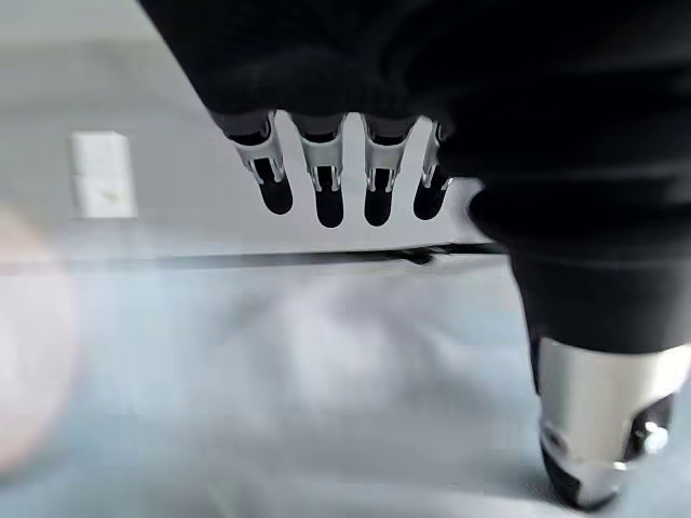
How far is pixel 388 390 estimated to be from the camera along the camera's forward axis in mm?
273

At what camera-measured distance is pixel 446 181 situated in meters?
0.202

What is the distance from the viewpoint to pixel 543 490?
22.4 cm

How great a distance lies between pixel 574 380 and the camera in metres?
0.088

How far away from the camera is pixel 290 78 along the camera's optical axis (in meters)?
0.071

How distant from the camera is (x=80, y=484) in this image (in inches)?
9.27

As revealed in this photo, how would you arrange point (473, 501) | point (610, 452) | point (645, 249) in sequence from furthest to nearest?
point (473, 501) > point (610, 452) > point (645, 249)

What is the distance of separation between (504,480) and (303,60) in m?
0.266

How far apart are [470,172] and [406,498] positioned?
0.747 ft

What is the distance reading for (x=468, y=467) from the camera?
0.766 ft

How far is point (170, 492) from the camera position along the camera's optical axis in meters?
0.231

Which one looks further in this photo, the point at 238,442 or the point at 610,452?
the point at 238,442

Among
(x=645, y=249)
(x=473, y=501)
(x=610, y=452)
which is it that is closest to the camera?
(x=645, y=249)

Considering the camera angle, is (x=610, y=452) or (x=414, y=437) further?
(x=414, y=437)

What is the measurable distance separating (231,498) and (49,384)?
190 millimetres

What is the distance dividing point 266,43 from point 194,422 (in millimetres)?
273

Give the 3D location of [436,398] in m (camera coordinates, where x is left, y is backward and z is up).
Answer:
(-0.066, -0.269, -0.096)

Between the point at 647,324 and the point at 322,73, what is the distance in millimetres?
85

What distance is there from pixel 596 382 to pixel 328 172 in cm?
15.0

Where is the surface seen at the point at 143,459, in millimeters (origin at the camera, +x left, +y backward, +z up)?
(152, -246, -131)

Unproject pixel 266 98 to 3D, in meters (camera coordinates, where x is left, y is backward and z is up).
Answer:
(0.020, -0.079, 0.042)

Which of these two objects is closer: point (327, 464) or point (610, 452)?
point (610, 452)

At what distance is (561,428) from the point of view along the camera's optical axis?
4.34 inches
